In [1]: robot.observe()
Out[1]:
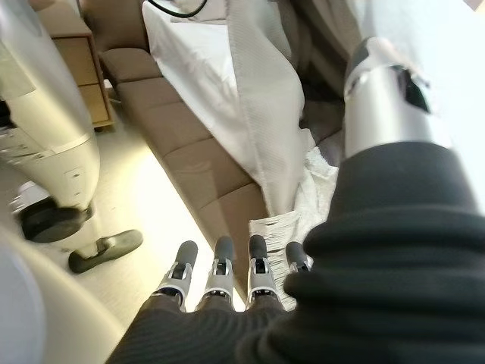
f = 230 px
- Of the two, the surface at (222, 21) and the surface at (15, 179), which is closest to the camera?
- The surface at (15, 179).
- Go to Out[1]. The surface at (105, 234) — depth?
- Around 25.2 inches.
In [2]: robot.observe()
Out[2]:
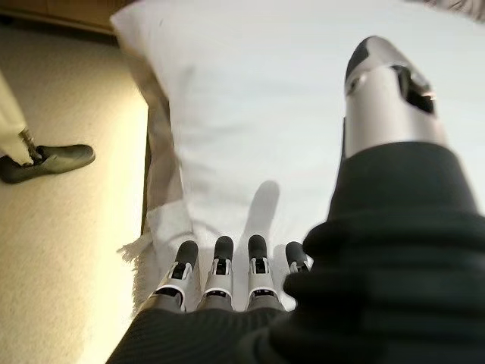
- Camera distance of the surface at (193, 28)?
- Around 11.2 inches.
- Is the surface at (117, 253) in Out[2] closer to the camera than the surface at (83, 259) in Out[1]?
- Yes.
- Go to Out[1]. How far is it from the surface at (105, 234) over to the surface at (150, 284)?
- Around 7.6 inches.
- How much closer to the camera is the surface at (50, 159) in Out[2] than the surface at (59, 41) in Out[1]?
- 6.8 inches.
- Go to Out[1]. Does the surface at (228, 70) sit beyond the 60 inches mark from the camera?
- No.
